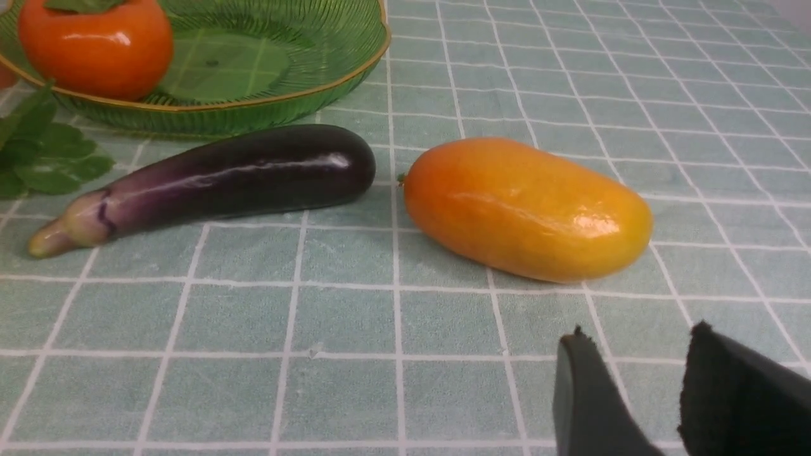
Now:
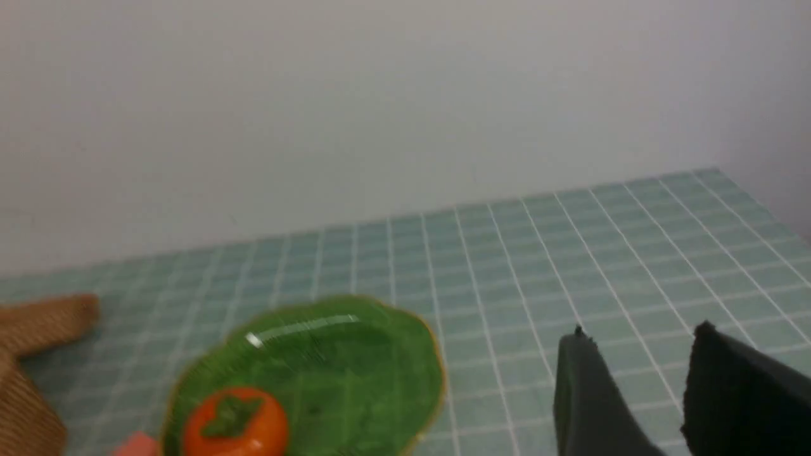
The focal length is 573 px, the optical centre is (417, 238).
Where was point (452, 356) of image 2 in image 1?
[399, 54]
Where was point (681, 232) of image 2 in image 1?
[683, 11]
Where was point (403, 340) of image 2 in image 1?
[343, 13]
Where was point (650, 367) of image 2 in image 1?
[632, 101]
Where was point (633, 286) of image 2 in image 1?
[623, 39]
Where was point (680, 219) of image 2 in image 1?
out of view
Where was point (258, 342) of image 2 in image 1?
out of view
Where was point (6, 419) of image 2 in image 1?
out of view
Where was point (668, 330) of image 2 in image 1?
[657, 78]
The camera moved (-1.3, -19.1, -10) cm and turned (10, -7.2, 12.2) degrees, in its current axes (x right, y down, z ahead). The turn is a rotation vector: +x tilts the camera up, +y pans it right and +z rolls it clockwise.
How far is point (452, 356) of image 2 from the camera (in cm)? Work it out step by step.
In image 1: (399, 54)
Lens distortion: small
Corrected for the turn = (399, 54) rotated by (-10, 7.2, -12.2) degrees = (443, 159)
Disparity in y = 159 - 356 = -197 px
Pixels from centre = 159 - 238 = -79 px
Depth = (focal length * move down - pixels from centre * move ahead) / disparity = (573 * (-19.1) - (-79) * (-10)) / (-197) = (-10944.3 - 790) / (-197) = -11734.3 / (-197) = 59.6 cm
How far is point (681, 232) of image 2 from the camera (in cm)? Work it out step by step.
In image 1: (683, 11)
Lens distortion: small
Corrected for the turn = (683, 11) rotated by (-10, 7.2, -12.2) degrees = (711, 52)
Disparity in y = 52 - 232 = -180 px
Pixels from centre = 52 - 238 = -186 px
Depth = (focal length * move down - pixels from centre * move ahead) / disparity = (573 * (-19.1) - (-186) * (-10)) / (-180) = (-10944.3 - 1860) / (-180) = -12804.3 / (-180) = 71.1 cm
